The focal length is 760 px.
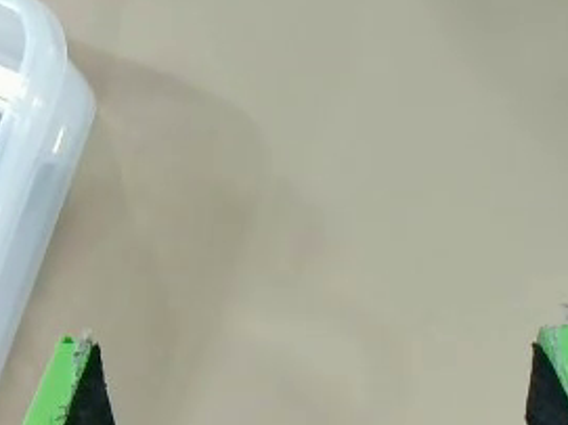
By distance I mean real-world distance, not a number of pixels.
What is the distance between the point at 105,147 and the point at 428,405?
0.764 feet

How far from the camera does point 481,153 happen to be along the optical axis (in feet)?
1.316

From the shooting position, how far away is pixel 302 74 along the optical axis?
16.57 inches

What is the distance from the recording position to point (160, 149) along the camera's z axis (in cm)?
43.0

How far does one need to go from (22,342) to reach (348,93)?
241 millimetres

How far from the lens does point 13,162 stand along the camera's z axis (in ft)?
1.085

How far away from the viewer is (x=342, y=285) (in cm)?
40.6

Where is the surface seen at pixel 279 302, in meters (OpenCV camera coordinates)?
(-0.002, 0.049, 0.411)

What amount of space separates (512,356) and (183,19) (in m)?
0.268

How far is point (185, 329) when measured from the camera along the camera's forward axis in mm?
417

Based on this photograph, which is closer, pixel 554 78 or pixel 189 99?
pixel 554 78

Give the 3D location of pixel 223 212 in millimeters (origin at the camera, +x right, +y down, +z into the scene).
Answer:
(-34, 0, 421)

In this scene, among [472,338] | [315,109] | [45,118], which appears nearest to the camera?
[45,118]

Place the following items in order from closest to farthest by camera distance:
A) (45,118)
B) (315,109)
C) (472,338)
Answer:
(45,118) → (472,338) → (315,109)

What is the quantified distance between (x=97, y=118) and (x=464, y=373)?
0.834 ft

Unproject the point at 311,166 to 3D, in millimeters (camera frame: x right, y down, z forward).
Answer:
(15, -25, 415)

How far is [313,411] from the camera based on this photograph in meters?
0.402

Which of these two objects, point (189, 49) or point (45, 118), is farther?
point (189, 49)

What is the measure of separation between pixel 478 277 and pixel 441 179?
57mm

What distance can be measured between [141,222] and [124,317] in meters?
0.055

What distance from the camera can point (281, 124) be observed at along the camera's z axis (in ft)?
1.378

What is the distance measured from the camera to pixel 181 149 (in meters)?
0.428

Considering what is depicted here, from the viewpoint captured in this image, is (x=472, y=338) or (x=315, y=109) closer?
(x=472, y=338)
